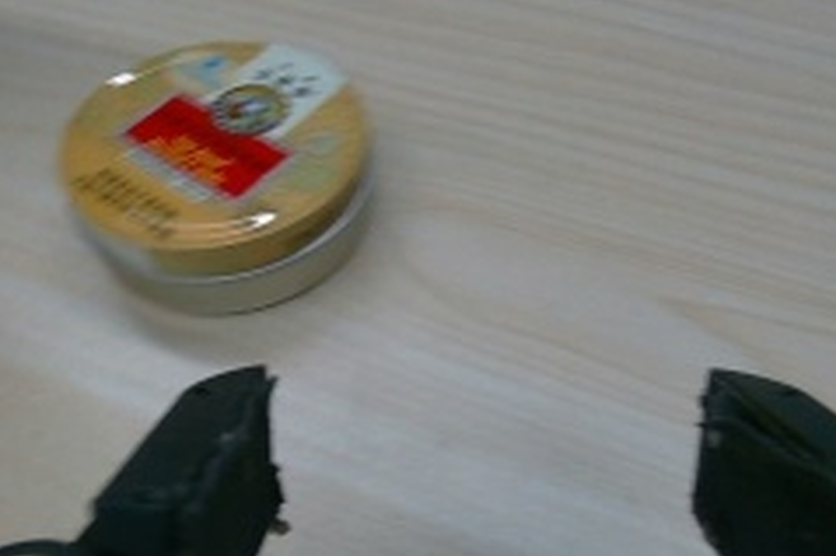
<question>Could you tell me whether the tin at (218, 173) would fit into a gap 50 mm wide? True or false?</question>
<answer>false</answer>
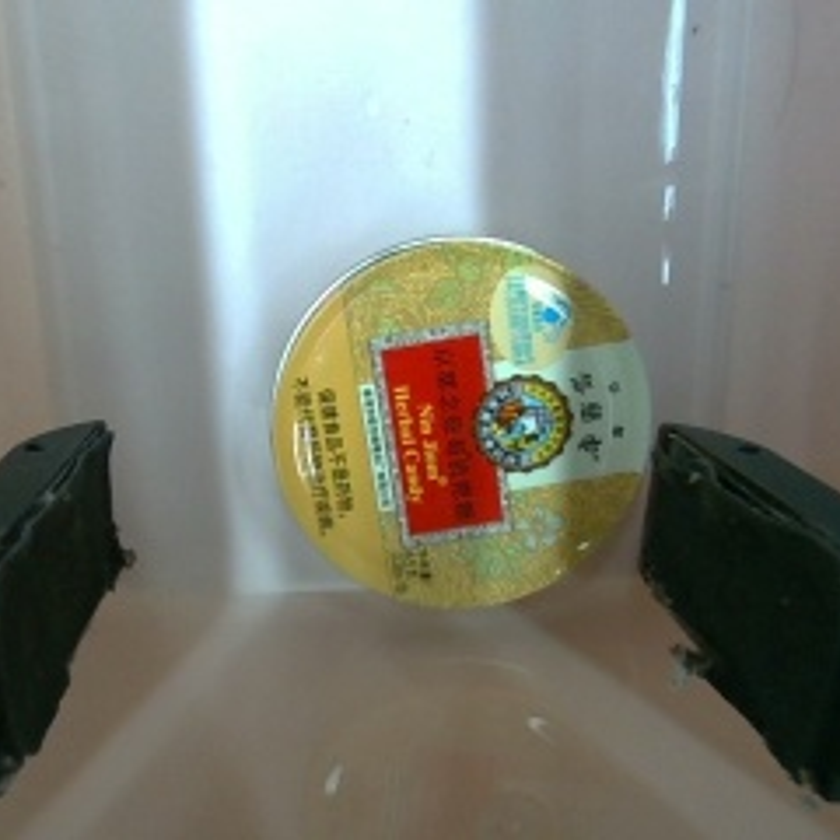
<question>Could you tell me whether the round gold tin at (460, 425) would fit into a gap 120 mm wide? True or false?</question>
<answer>true</answer>
